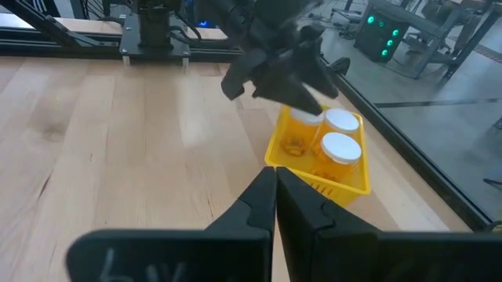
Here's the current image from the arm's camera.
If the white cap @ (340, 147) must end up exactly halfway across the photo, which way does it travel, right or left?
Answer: left
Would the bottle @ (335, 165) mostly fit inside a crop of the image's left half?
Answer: no
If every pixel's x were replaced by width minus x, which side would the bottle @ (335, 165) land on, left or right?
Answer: left
